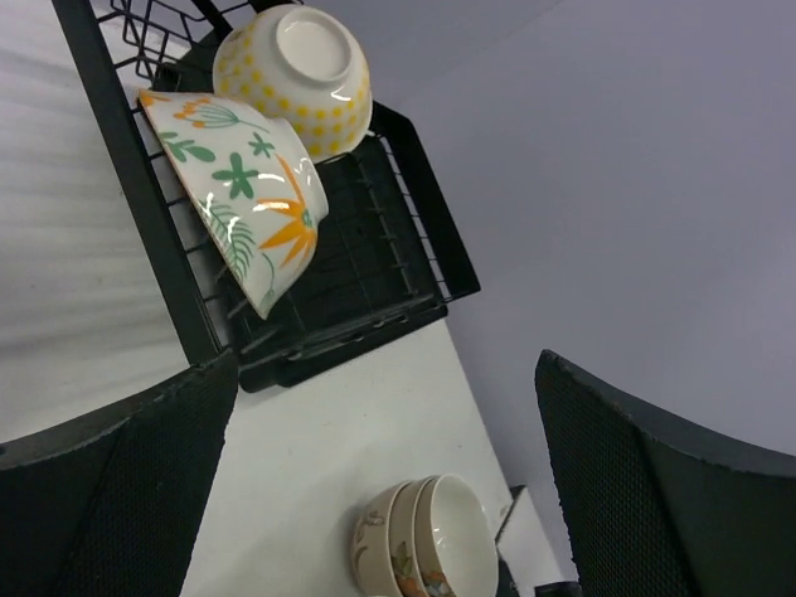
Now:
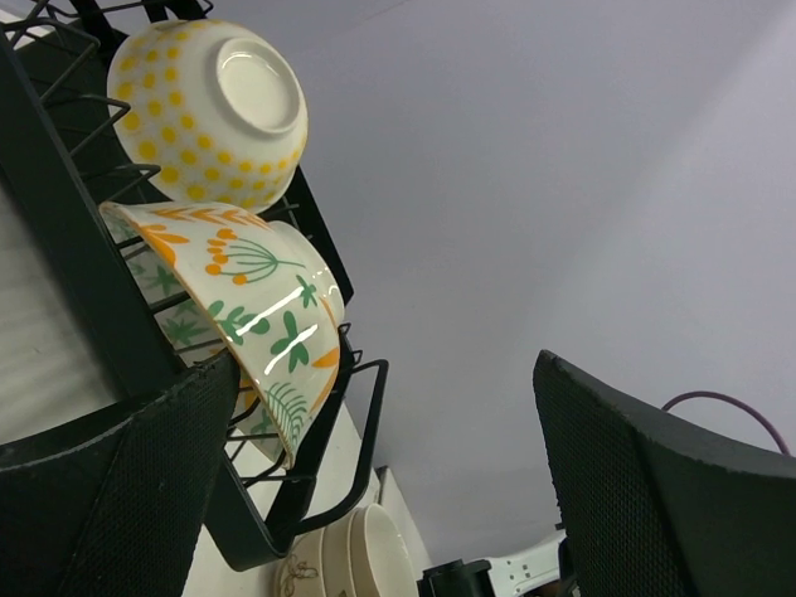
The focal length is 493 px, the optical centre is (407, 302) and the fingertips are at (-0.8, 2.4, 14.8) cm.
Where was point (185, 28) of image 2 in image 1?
[267, 10]
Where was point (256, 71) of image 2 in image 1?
[314, 35]
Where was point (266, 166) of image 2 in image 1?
[305, 109]
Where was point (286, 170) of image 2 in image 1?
[343, 120]
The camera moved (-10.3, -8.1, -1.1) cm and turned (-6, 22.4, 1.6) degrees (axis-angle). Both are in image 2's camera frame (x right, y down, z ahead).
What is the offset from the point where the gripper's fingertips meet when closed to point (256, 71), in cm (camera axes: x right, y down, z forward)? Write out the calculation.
Same point in image 1: (314, 35)
Lens distortion: small
Without the rotation = (314, 35) rotated by (6, -22.4, -1.6) degrees = (57, -89)
Shift in x = 57 − 256 = -199 px
Pixels from centre = 57 − 407 = -350 px
Depth = (focal length × move right − pixels from centre × move ahead) / shift = (493 × (-10.3) − (-350) × (-1.1)) / (-199) = (-5077.9 − 385) / (-199) = -5462.9 / (-199) = 27.5 cm
Right of the camera ≈ -8.5 cm
Down from the camera ≈ -13.0 cm
Offset = (right, down, depth) − fingertips = (-8.5, -13.0, 27.5) − (-0.8, 2.4, 14.8) = (-7.7, -15.4, 12.7) cm
Is that point where the fingertips would close? no
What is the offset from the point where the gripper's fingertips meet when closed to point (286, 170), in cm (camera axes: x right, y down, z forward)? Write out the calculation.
Same point in image 1: (343, 120)
Lens distortion: small
Without the rotation = (343, 120) rotated by (6, -22.4, -1.6) degrees = (108, 30)
Shift in x = 108 − 286 = -178 px
Pixels from centre = 108 − 407 = -299 px
Depth = (focal length × move right − pixels from centre × move ahead) / shift = (493 × (-10.3) − (-299) × (-1.1)) / (-178) = (-5077.9 − 328.9) / (-178) = -5406.8 / (-178) = 30.4 cm
Right of the camera = (x − centre x) × depth / focal length = (286 − 407) × 30.4 / 493 = -7.5 cm
Down from the camera = (y − centre y) × depth / focal length = (170 − 302) × 30.4 / 493 = -8.1 cm
Offset = (right, down, depth) − fingertips = (-7.5, -8.1, 30.4) − (-0.8, 2.4, 14.8) = (-6.7, -10.5, 15.6) cm
Is that point where the fingertips would close? no
